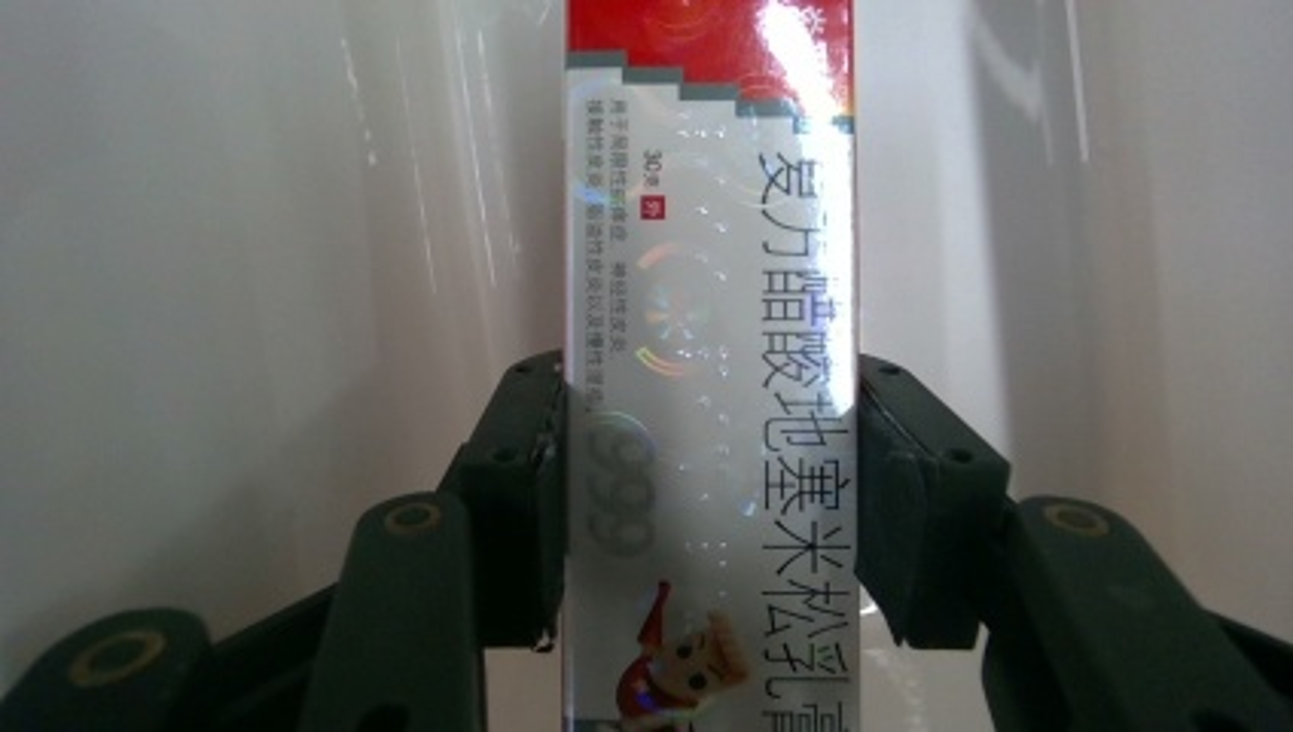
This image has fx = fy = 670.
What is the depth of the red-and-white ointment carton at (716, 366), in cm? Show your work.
True size ≈ 3.8 cm
Edge pixels: (565, 366), (855, 366)
Size in pixels = 855 - 565 = 290 px
Distance = focal length × true size / size in pixels = 670 × 3.8 / 290 = 8.8 cm
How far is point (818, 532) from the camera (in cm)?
8.6
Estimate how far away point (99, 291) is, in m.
0.173
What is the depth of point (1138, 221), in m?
0.165
